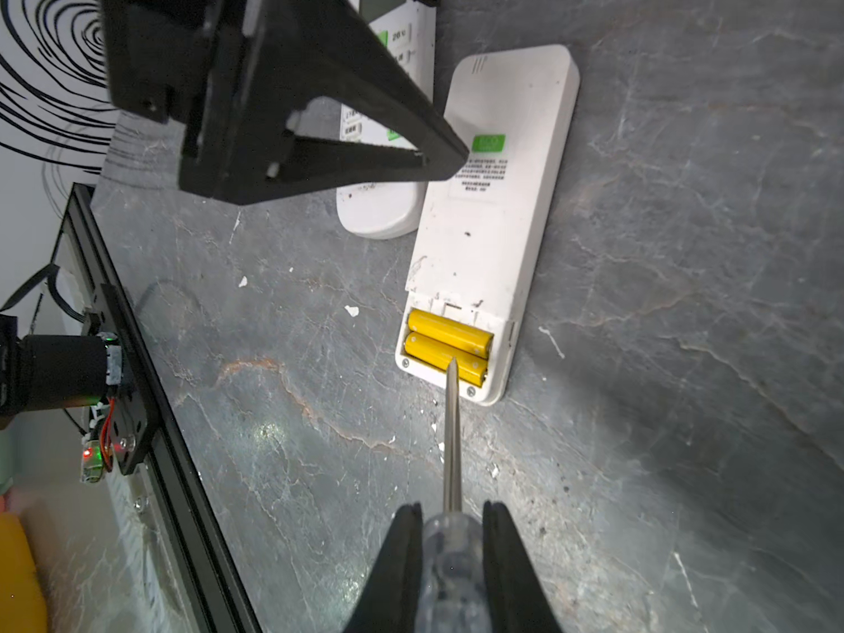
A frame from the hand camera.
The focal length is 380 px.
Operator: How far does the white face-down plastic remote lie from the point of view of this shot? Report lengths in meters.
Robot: 0.153 metres
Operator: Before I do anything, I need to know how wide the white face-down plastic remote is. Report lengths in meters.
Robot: 0.056 metres
